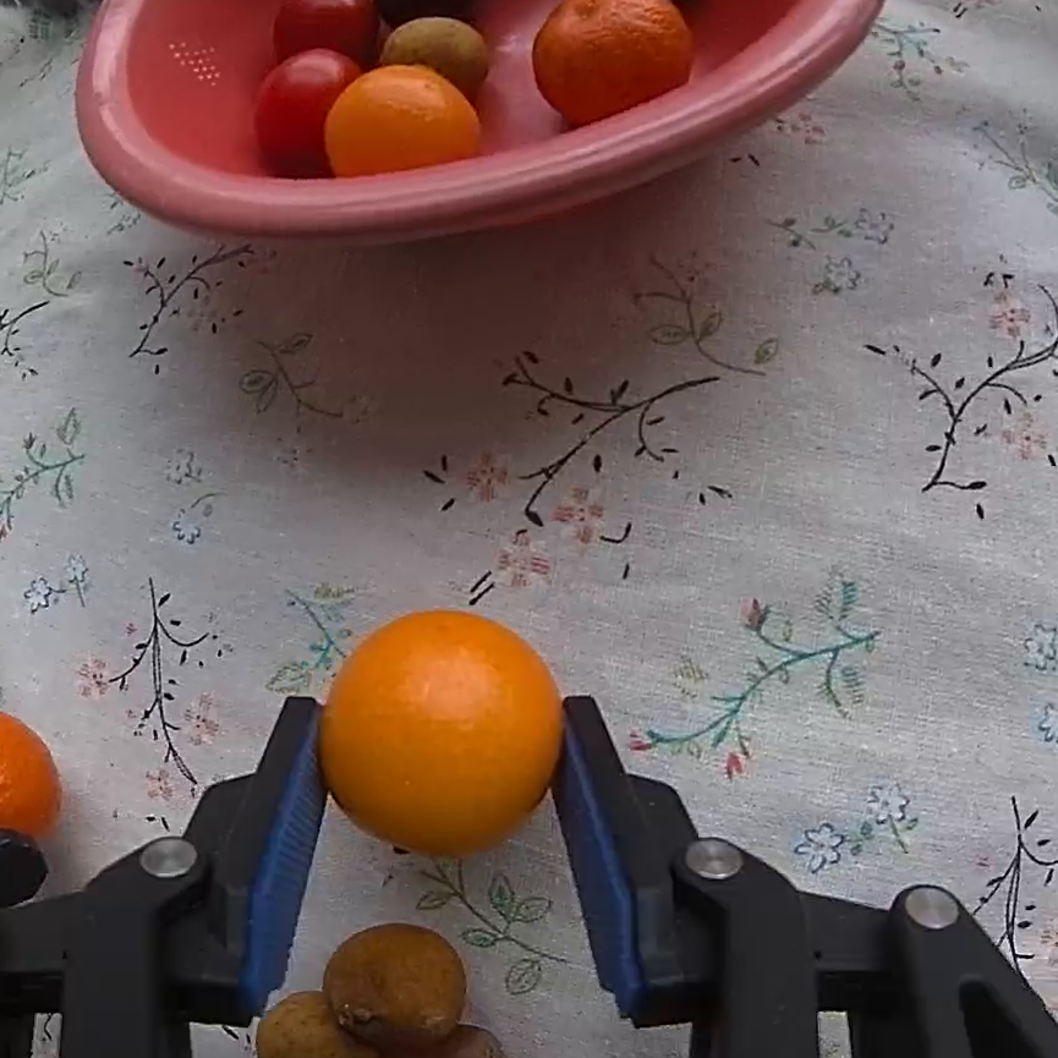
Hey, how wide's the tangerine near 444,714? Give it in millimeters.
Somewhere near 35 millimeters.
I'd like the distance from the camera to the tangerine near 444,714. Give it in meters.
It's 0.101 meters away.
